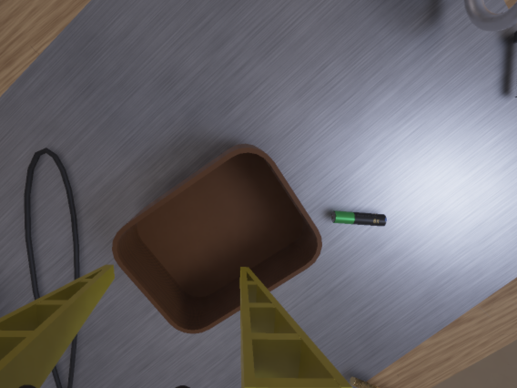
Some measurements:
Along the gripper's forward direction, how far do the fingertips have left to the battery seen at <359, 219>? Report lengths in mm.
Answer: 94
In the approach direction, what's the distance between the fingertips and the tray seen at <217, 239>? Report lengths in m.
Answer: 0.100
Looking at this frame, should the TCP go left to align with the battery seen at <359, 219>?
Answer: No.
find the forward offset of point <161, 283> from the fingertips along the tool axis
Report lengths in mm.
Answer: 78
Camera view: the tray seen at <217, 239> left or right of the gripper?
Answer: right
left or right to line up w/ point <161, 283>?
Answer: left
